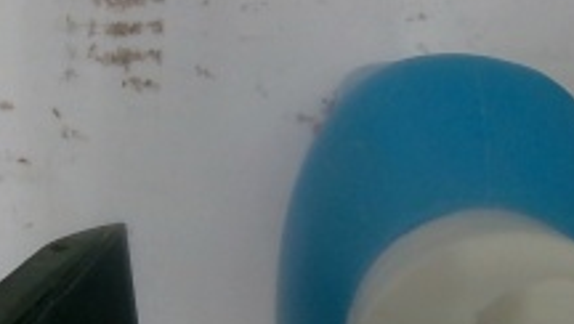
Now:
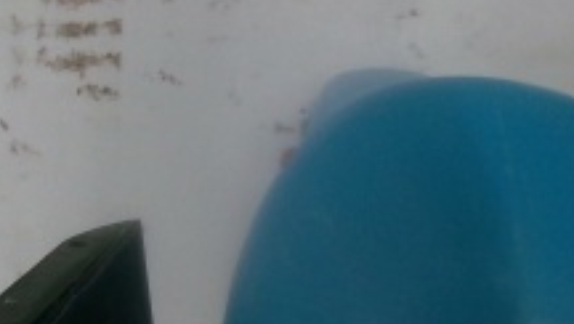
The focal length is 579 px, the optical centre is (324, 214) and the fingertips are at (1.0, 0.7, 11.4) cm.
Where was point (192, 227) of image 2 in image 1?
[220, 208]
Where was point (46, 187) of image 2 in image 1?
[92, 169]
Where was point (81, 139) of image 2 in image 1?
[124, 126]
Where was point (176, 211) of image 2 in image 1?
[206, 193]
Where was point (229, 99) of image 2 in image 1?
[257, 92]
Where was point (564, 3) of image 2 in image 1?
[556, 9]
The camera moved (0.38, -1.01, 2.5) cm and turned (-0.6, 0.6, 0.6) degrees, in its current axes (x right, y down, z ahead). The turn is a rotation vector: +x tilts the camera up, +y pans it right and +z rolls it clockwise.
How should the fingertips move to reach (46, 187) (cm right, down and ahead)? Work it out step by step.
Same point in image 1: (92, 169)
Lens distortion: small
Without the rotation = (92, 169) rotated by (0.6, -0.6, -0.6) degrees = (84, 165)
Shift in x = 84 - 46 = 38 px
Pixels from centre = 84 - 324 = -240 px
Depth = (focal length × move right - pixels from centre × move ahead) / shift = (579 × 0.38 - (-240) × 2.5) / 38 = (220.02 - (-600)) / 38 = 820.02 / 38 = 21.6 cm
Right of the camera = (x - centre x) × depth / focal length = (46 - 324) × 21.6 / 579 = -10.4 cm
Down from the camera = (y - centre y) × depth / focal length = (187 - 214) × 21.6 / 579 = -1.0 cm
From the fingertips = (right, down, depth) - fingertips = (-10.4, -1.0, 21.6) - (1.0, 0.7, 11.4) = (-11.4, -1.7, 10.2) cm
Would the fingertips close on that exact spot? no
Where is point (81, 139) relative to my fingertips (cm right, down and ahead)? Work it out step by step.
Same point in image 1: (124, 126)
Lens distortion: small
Without the rotation = (124, 126) rotated by (0.6, -0.6, -0.6) degrees = (116, 122)
Shift in x = 116 - 81 = 35 px
Pixels from centre = 116 - 324 = -208 px
Depth = (focal length × move right - pixels from centre × move ahead) / shift = (579 × 0.38 - (-208) × 2.5) / 35 = (220.02 - (-520)) / 35 = 740.02 / 35 = 21.1 cm
Right of the camera = (x - centre x) × depth / focal length = (81 - 324) × 21.1 / 579 = -8.9 cm
Down from the camera = (y - centre y) × depth / focal length = (139 - 214) × 21.1 / 579 = -2.7 cm
From the fingertips = (right, down, depth) - fingertips = (-8.9, -2.7, 21.1) - (1.0, 0.7, 11.4) = (-9.9, -3.4, 9.7) cm
Would the fingertips close on that exact spot? no
